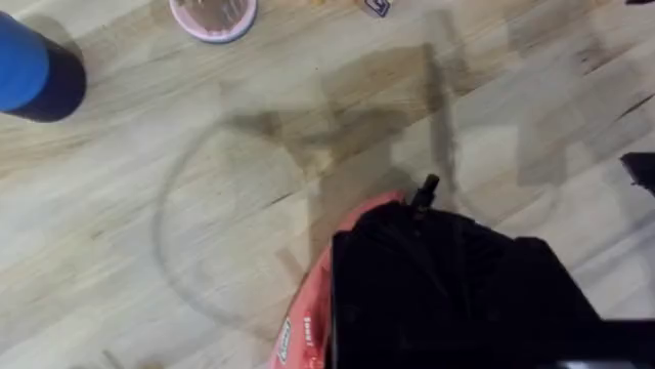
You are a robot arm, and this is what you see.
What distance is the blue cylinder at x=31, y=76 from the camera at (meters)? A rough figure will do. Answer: Somewhere near 0.29 m.
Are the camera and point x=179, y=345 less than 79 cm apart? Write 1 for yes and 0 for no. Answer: 1
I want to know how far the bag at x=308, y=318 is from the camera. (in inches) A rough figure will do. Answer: 12 in from the camera.
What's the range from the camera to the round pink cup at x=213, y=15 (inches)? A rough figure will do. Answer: 13 in from the camera.
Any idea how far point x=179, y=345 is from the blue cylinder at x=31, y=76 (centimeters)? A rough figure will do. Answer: Just about 27 cm.
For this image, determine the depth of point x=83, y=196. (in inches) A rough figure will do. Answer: Depth: 14 in.
